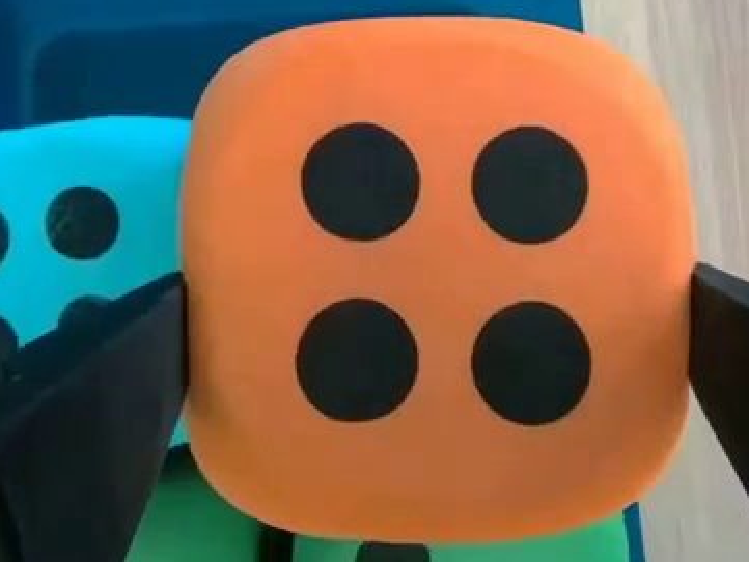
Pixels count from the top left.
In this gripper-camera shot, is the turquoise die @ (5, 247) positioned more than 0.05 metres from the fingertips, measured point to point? Yes.
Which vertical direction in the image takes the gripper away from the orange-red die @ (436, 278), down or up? down
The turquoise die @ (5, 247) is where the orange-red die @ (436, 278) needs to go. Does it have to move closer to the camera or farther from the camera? farther
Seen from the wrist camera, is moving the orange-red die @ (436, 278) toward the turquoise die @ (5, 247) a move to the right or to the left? left
